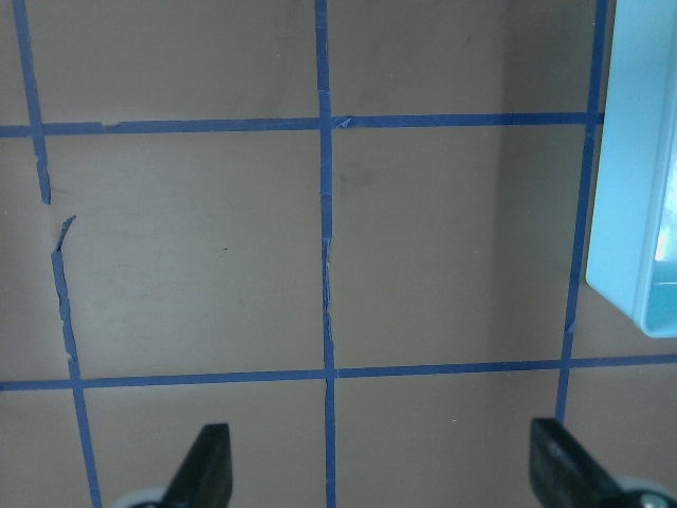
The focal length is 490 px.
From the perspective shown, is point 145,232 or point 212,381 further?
point 212,381

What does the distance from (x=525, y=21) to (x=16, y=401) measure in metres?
0.588

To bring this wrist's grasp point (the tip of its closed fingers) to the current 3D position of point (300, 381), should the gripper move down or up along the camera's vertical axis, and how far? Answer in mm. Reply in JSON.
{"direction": "down", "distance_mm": 69}

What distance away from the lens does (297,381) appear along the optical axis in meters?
0.489

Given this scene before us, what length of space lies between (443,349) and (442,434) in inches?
3.78

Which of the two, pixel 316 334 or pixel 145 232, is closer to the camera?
pixel 145 232

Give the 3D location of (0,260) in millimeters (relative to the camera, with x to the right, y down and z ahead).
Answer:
(-309, 6, 445)

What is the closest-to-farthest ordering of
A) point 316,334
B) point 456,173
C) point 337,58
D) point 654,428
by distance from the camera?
point 337,58, point 456,173, point 316,334, point 654,428

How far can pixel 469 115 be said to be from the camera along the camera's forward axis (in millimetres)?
432

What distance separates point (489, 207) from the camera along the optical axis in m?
0.454

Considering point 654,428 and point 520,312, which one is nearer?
point 520,312

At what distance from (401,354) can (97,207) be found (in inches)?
12.34

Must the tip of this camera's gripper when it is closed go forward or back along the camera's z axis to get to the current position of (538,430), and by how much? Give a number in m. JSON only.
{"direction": "back", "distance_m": 0.022}

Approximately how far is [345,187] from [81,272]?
0.254 m

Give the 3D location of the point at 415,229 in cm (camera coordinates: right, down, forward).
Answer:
(6.9, -2.3, 45.6)

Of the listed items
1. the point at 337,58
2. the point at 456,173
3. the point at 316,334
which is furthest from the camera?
the point at 316,334

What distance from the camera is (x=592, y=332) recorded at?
491mm

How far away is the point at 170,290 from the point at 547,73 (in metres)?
0.389

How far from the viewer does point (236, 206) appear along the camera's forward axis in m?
0.443

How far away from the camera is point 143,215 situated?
0.441 metres

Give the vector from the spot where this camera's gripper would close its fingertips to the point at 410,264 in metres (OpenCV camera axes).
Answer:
(0.054, -0.048, 0.304)

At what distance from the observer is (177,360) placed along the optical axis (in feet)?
1.568

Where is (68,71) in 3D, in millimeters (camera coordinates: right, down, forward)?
(-227, -152, 408)

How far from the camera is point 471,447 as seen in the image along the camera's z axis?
20.39 inches

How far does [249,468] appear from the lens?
0.512 metres

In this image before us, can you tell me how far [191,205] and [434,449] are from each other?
1.140ft

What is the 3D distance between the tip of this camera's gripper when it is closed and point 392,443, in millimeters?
382
